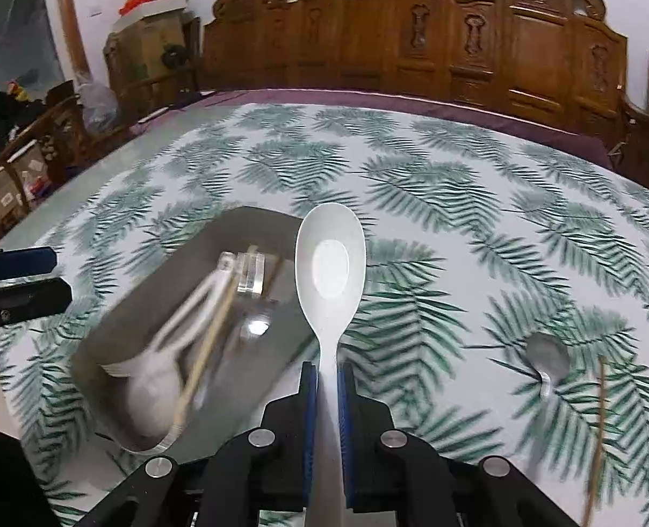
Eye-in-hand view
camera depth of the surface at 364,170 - 442 mm
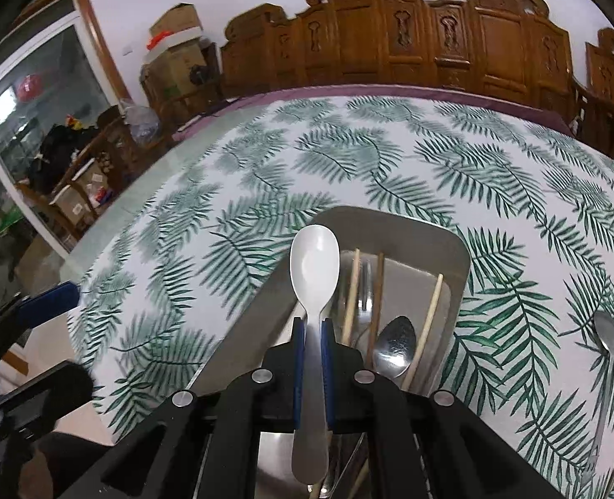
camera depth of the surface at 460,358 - 147 mm
